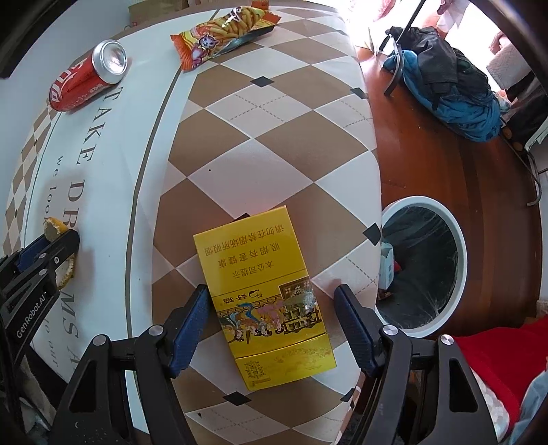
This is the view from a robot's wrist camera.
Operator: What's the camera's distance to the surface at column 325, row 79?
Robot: 5.5 in
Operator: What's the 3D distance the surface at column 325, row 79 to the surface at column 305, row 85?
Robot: 0.8 in
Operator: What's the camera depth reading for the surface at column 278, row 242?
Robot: 4.4 in
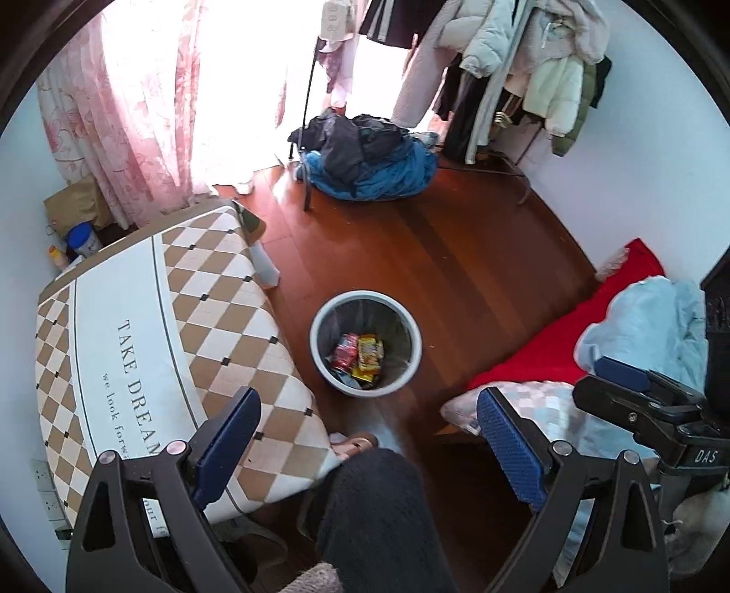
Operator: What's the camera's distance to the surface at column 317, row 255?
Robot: 40.6 in
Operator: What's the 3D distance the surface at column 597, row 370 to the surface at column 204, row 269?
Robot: 22.3 in
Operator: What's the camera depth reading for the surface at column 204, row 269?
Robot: 17.2 in
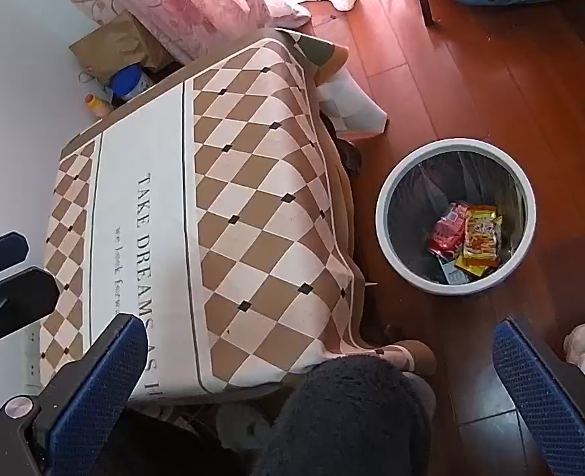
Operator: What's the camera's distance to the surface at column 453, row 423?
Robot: 29.0 in
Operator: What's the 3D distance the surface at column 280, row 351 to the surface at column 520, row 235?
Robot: 15.5 in
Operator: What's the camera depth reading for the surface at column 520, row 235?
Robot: 22.3 in
